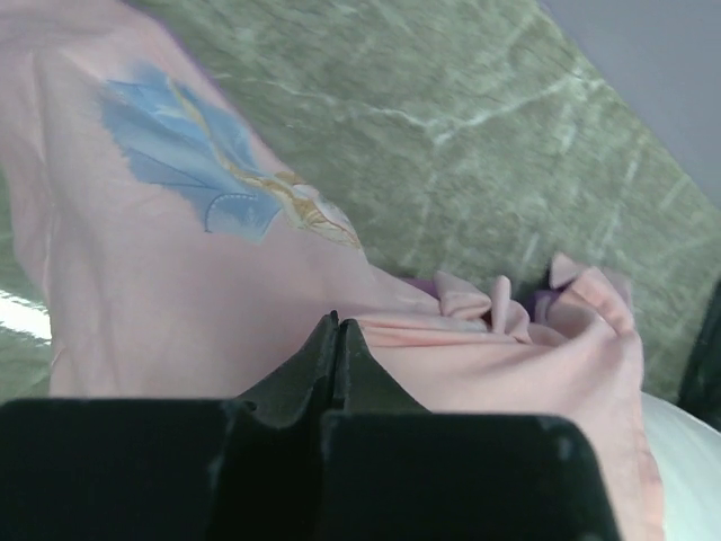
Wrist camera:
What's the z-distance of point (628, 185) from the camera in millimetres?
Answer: Point (628, 185) lies at roughly 467 millimeters from the camera.
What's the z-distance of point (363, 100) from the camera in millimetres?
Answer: Point (363, 100) lies at roughly 336 millimeters from the camera.
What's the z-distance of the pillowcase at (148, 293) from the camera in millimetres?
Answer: The pillowcase at (148, 293) lies at roughly 195 millimeters from the camera.
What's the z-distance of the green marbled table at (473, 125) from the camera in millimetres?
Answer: The green marbled table at (473, 125) lies at roughly 379 millimeters from the camera.
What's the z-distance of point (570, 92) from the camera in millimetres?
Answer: Point (570, 92) lies at roughly 415 millimeters from the camera.
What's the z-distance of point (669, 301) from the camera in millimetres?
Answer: Point (669, 301) lies at roughly 528 millimeters from the camera.
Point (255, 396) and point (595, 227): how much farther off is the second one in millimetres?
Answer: Measured from the camera, point (595, 227) sits behind point (255, 396) by 376 millimeters.
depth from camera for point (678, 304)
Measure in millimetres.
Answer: The camera's distance to point (678, 304) comes out to 536 millimeters.
